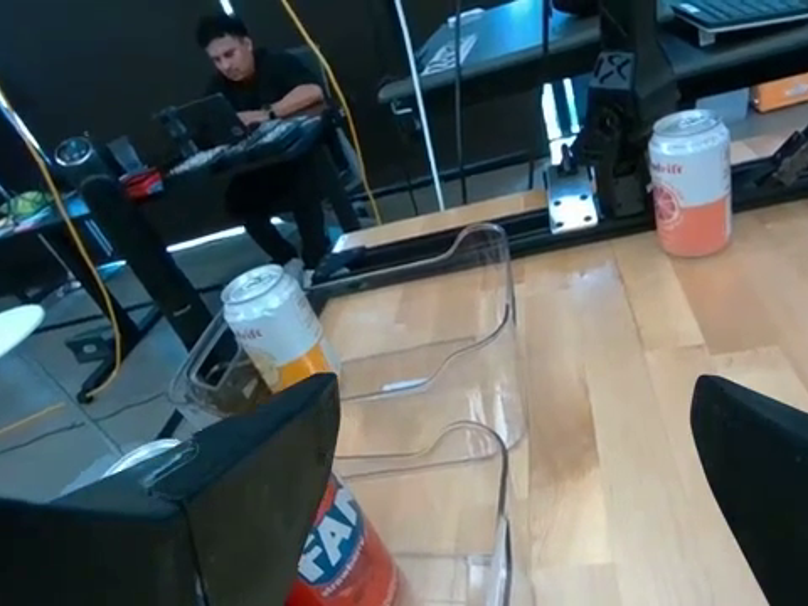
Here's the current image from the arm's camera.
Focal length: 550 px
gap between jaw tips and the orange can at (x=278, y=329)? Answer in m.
That's about 0.361 m.
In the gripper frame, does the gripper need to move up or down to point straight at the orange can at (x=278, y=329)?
Shift down.
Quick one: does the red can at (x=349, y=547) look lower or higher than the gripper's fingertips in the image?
The red can at (x=349, y=547) is lower in the image.
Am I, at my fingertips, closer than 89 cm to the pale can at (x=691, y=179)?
Yep.
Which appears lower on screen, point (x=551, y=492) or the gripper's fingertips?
In the image, point (x=551, y=492) appears lower than the gripper's fingertips.
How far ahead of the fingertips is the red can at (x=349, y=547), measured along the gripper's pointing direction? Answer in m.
The red can at (x=349, y=547) is 0.121 m ahead.
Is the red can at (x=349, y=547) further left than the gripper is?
Yep.
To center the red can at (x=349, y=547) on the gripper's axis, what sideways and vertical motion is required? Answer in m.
Go 0.061 m to the left and 0.153 m down.
